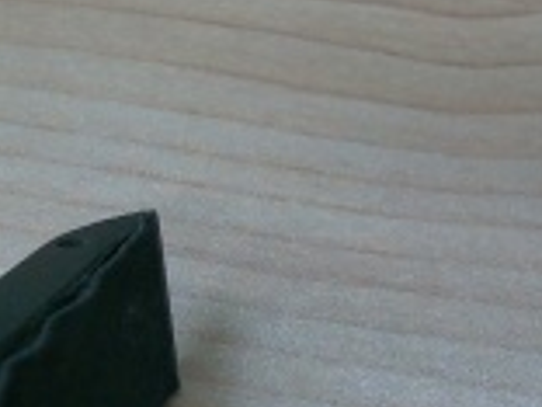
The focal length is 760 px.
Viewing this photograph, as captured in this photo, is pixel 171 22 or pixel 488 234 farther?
pixel 171 22

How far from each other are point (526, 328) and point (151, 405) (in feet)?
0.155

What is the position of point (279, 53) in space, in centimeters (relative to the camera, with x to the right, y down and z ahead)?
(0.2, -2.4, 12.3)

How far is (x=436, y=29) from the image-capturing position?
4.68 inches

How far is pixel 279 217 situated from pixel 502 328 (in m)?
0.035

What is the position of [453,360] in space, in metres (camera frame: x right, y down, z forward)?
(0.023, 0.020, 0.095)

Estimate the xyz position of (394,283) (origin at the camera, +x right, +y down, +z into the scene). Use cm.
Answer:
(1.7, 1.1, 10.2)

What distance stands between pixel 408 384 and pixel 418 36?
0.055 m

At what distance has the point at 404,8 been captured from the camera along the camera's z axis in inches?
4.79

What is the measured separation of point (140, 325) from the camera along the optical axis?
0.273ft

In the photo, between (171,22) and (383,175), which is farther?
(171,22)

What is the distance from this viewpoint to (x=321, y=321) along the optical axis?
10.2 cm

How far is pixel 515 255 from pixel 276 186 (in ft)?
0.118

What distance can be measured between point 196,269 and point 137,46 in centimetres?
4.1

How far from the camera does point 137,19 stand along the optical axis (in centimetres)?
13.2

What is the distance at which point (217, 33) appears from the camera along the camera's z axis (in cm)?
12.7

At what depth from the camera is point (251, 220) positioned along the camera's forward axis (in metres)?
0.110

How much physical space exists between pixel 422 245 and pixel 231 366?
3.0cm

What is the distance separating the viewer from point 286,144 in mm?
115

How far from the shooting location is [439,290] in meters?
0.100
